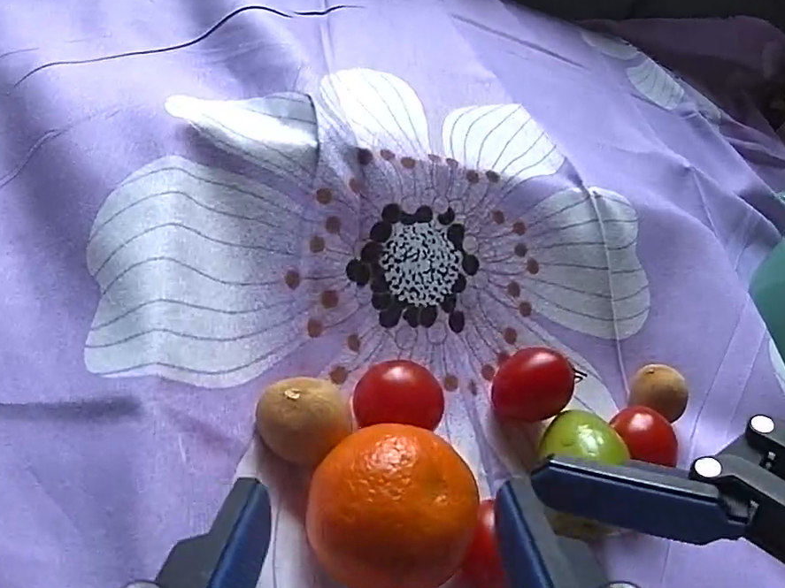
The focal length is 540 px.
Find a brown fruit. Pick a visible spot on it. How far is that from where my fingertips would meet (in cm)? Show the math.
Where the fingertips would meet: pixel (390, 497), depth ≈ 13.1 cm
Brown fruit: pixel (303, 413), depth ≈ 14.5 cm
Ahead = object depth - fingertip depth = 14.5 - 13.1 = 1.4 cm
Right of the fingertips ≈ -2.4 cm
Down from the fingertips ≈ -1.9 cm
Total distance = √(ahead² + right² + down²) = √(1.4² + (-2.4)² + (-1.9)²) = 3.4 cm
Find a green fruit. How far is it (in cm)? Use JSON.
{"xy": [578, 433], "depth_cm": 16.7}
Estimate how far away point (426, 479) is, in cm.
12.6
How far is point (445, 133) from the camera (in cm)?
22.5
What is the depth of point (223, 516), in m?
0.103
